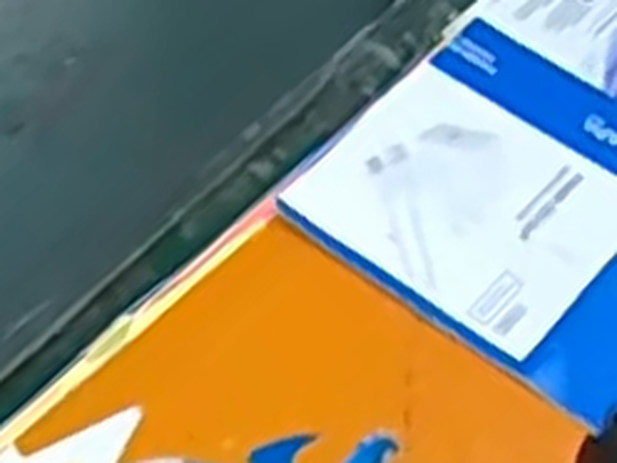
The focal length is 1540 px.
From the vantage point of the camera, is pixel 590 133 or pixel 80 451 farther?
pixel 590 133

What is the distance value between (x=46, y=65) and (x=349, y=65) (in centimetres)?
13.4

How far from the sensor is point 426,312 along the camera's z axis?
1.934ft

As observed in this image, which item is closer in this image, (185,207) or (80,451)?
(80,451)

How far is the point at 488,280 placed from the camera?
1.971 ft

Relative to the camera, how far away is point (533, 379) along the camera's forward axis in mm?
574

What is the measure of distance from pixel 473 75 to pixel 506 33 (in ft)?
0.10

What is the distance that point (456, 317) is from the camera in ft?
1.93

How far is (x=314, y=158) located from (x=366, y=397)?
11.4 centimetres

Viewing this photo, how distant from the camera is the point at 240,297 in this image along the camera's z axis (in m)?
0.61

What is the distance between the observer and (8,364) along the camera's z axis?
0.57 m

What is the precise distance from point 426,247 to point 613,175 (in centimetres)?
8.6

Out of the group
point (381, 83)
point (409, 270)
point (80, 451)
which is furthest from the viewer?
point (381, 83)

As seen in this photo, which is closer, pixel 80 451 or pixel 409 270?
pixel 80 451

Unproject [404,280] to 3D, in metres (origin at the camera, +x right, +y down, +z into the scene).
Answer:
(0.037, 0.019, 0.602)

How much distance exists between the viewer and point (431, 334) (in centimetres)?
58.4

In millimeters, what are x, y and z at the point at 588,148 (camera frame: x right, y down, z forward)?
(117, -35, 644)

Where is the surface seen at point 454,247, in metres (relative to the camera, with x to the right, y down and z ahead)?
(0.058, 0.006, 0.612)

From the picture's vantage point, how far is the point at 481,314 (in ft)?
1.94

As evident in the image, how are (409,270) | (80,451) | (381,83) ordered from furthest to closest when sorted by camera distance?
(381,83) → (409,270) → (80,451)

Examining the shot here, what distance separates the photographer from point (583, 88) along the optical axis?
2.186 ft

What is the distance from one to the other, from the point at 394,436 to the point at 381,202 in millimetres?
109

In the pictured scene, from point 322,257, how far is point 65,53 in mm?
166
